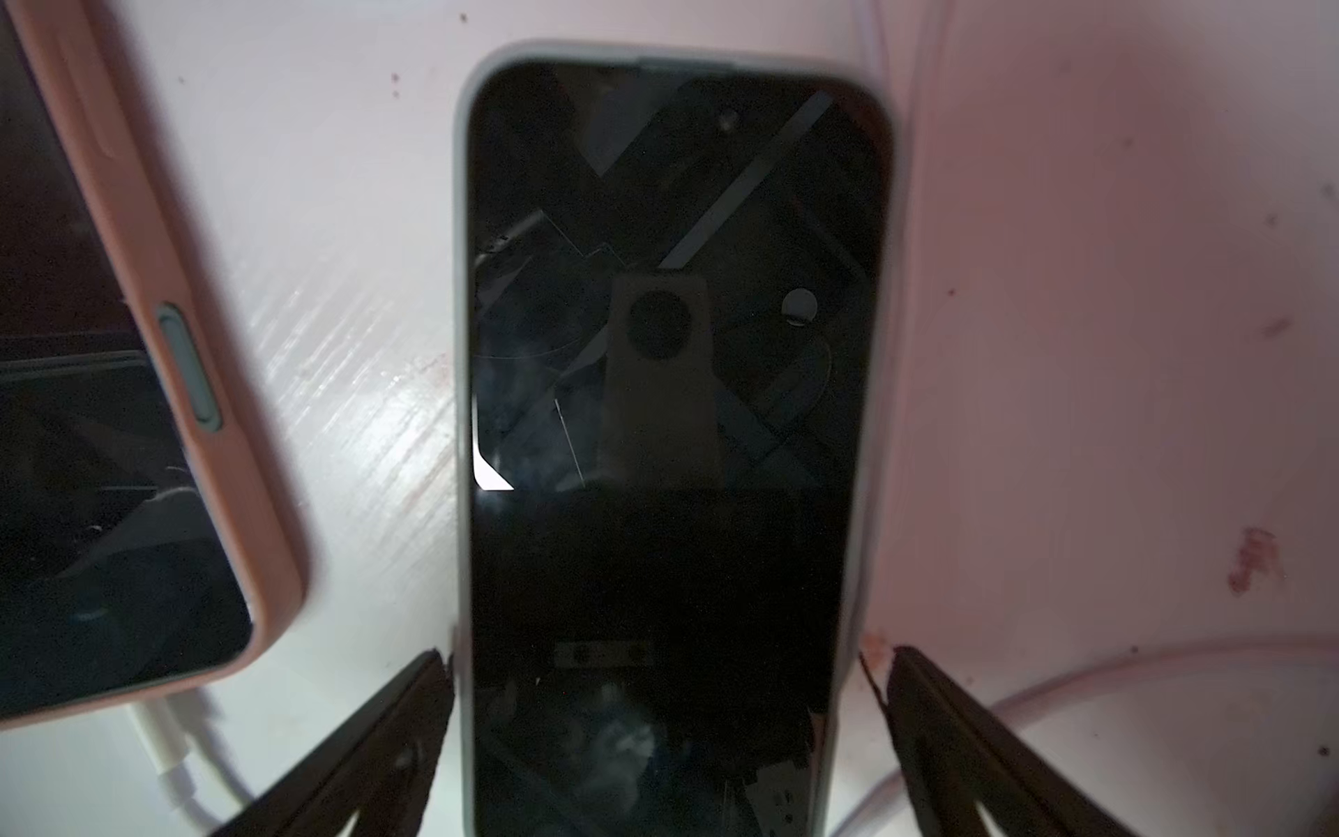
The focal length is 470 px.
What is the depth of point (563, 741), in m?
0.093
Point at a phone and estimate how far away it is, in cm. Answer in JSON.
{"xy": [676, 303], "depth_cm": 8.5}
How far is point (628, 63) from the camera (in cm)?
7.9
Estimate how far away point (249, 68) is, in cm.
7.9
